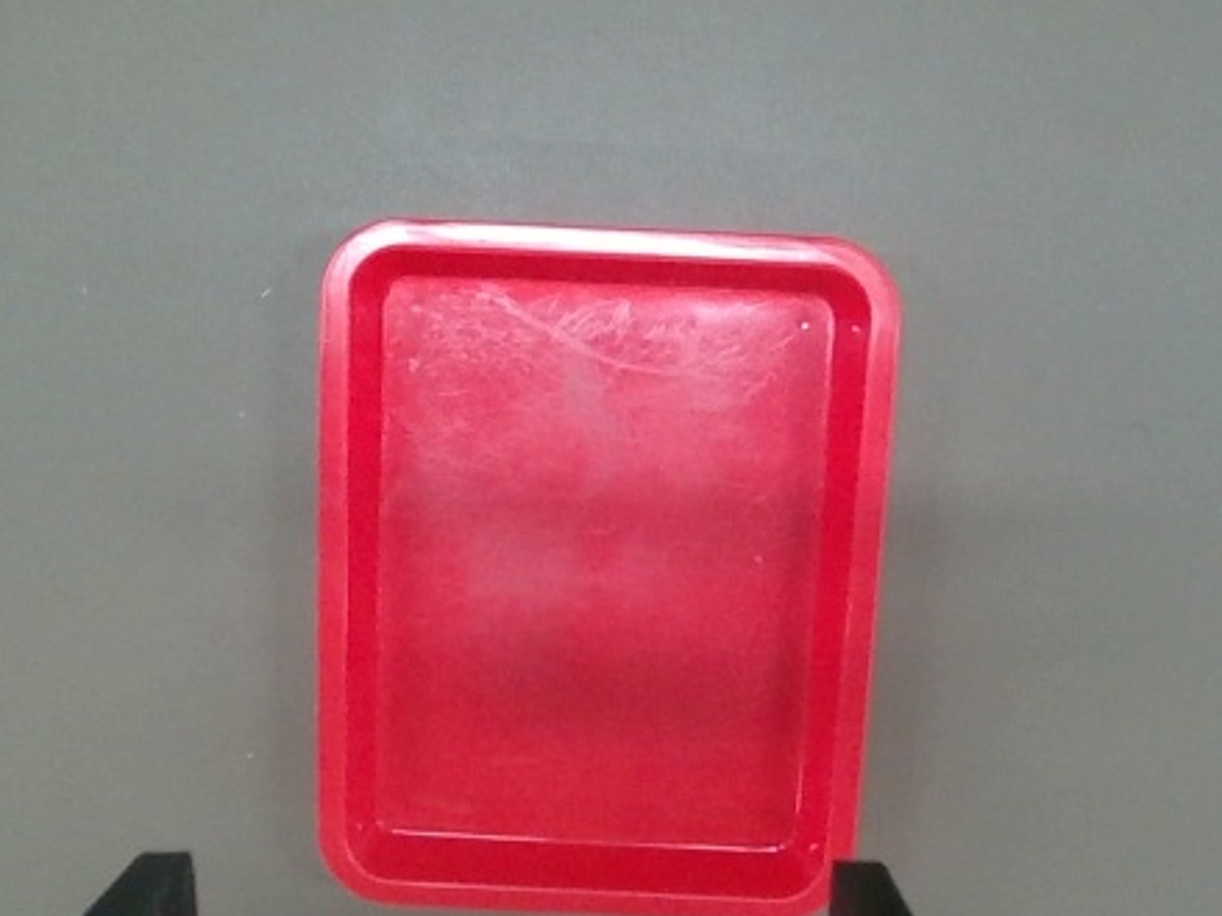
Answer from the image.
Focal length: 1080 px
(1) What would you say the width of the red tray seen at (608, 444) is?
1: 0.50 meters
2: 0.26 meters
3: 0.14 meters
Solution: 2
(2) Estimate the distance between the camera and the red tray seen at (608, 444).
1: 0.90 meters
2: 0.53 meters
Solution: 2
